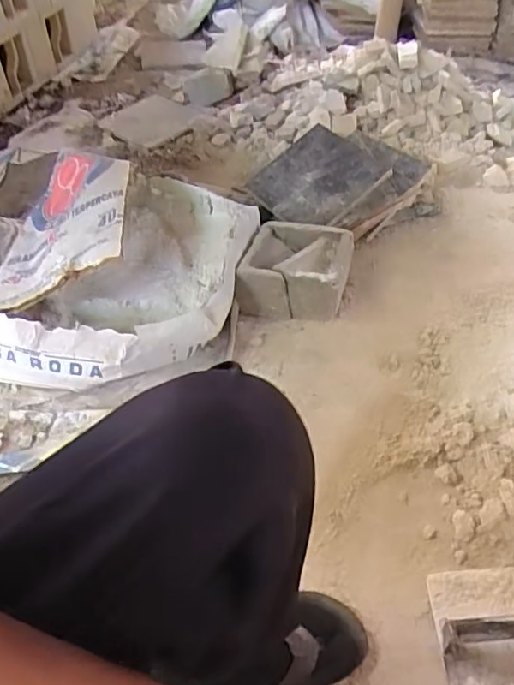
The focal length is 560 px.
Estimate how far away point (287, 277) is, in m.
1.073
